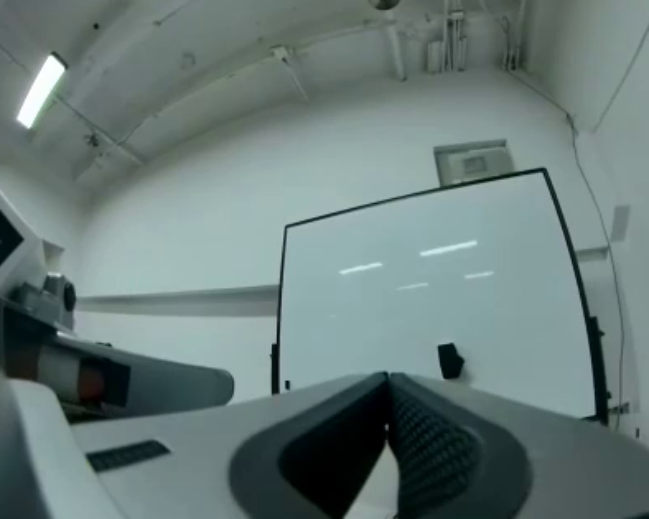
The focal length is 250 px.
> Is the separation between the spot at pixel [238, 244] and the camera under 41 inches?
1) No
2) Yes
1
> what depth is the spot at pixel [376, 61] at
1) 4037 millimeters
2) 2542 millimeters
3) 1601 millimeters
3
